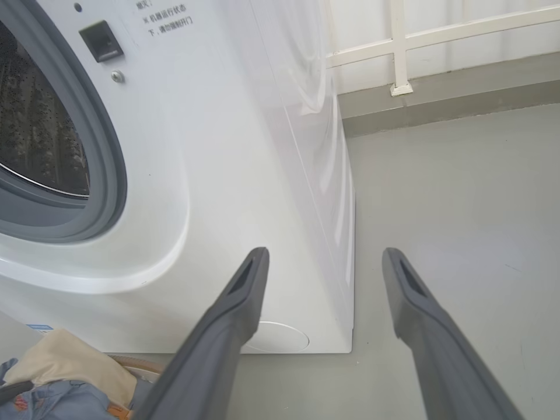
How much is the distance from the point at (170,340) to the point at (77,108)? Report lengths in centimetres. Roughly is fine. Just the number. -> 37
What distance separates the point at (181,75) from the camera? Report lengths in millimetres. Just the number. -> 181
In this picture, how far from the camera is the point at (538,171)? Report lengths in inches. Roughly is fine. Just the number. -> 22
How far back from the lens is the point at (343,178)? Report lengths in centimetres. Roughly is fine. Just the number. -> 53
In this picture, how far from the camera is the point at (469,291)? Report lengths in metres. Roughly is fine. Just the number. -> 0.43
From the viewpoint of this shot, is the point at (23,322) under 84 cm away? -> yes
